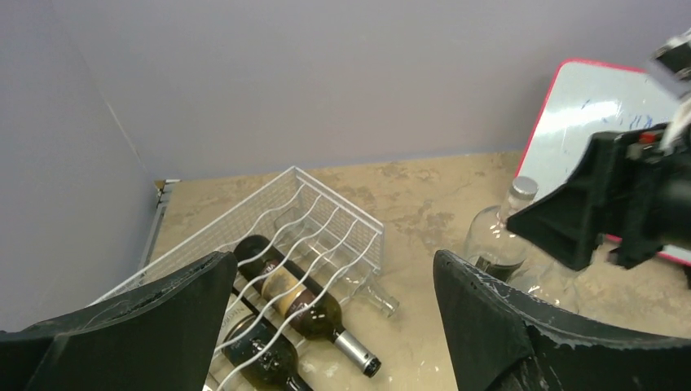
i need the depth for the point at (x=592, y=184)
0.233 meters
Check which of the point at (x=107, y=25) and the point at (x=578, y=117) is farther from the camera.
the point at (x=578, y=117)
distance camera the point at (x=483, y=192)
0.762 meters
Report the point-to-point distance between the point at (x=578, y=117) and the point at (x=483, y=192).
0.225 meters
Along the viewing direction, how far away is the point at (x=117, y=60)?
0.610 meters
camera to the point at (x=395, y=133) distance pls
0.792 meters
How far do you reckon the point at (x=107, y=25) is from the point at (x=308, y=188)?
0.425 meters
